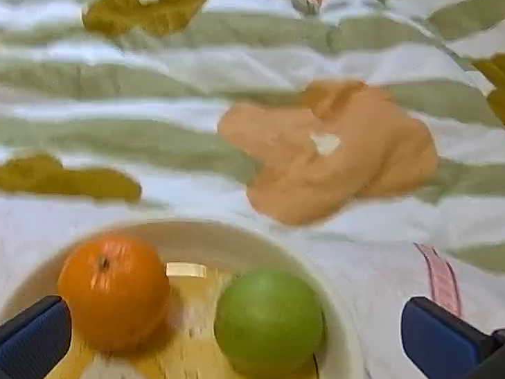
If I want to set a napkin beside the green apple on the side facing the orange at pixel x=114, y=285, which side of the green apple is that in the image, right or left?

left

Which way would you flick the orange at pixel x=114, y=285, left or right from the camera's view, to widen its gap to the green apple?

left

